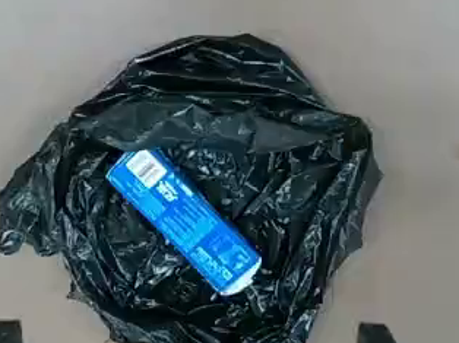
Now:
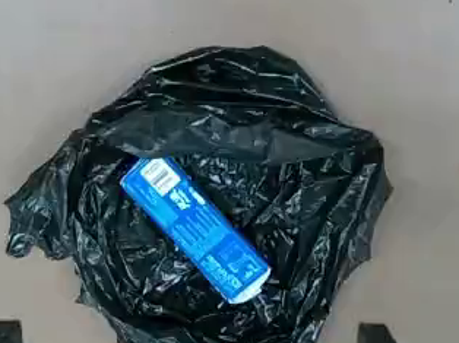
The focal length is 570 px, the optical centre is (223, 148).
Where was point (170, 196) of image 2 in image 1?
[157, 188]
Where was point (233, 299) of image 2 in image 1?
[224, 291]
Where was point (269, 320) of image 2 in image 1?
[263, 311]
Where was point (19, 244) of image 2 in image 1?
[9, 241]
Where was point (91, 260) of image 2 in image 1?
[81, 255]
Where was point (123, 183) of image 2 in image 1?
[109, 176]
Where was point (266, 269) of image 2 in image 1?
[257, 259]
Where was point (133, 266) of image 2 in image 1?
[124, 260]
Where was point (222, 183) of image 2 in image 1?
[211, 174]
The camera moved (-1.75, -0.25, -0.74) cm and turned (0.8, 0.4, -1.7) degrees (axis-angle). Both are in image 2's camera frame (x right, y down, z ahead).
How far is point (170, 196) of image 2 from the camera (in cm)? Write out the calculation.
Same point in image 1: (157, 188)
Lens distortion: small
Corrected for the turn = (157, 188) rotated by (-0.8, -0.4, 1.7) degrees = (152, 194)
Parallax in x = 152 − 170 = -18 px
Pixels from centre = 152 − 223 = -71 px
Depth = (focal length × move right − pixels from centre × move ahead) / parallax = (570 × (-1.75) − (-71) × (-0.74)) / (-18) = (-997.5 − 52.54) / (-18) = -1050.04 / (-18) = 58.3 cm
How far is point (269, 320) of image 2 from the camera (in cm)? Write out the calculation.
Same point in image 1: (263, 311)
Lens distortion: small
Corrected for the turn = (263, 311) rotated by (-0.8, -0.4, 1.7) degrees = (254, 321)
Parallax in x = 254 − 269 = -15 px
Pixels from centre = 254 − 223 = 31 px
Depth = (focal length × move right − pixels from centre × move ahead) / parallax = (570 × (-1.75) − 31 × (-0.74)) / (-15) = (-997.5 − (-22.94)) / (-15) = -974.56 / (-15) = 65.0 cm
